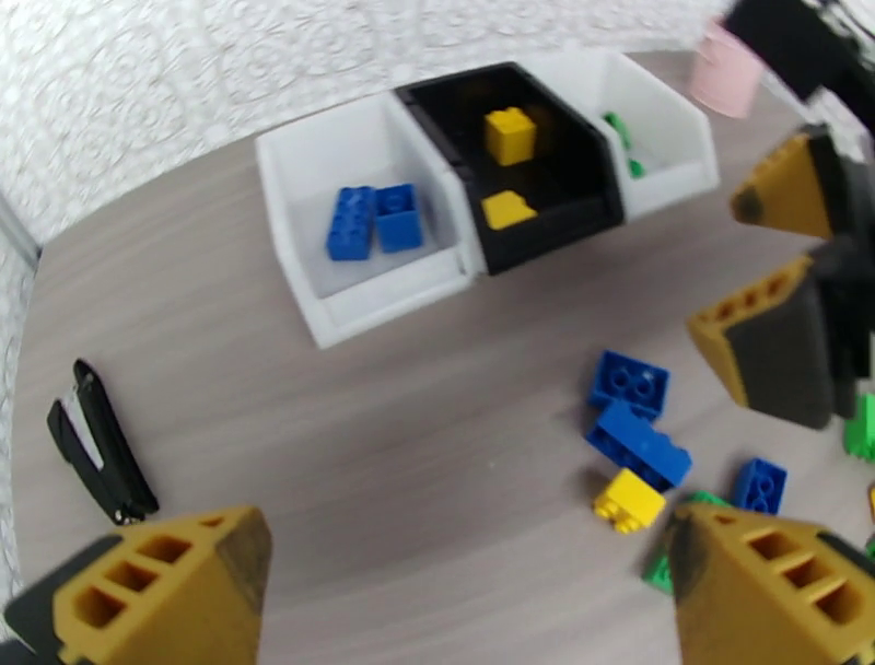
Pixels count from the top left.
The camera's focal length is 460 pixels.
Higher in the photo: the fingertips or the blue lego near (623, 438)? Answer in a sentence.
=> The blue lego near (623, 438) is higher in the photo.
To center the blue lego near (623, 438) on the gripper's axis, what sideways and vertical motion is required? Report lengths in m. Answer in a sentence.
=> It's 0.091 meters to the right and 0.086 meters down.
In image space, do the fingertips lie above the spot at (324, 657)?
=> Yes.
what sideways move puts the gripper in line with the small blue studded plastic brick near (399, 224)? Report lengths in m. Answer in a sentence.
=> I'd say 0.044 meters to the left.
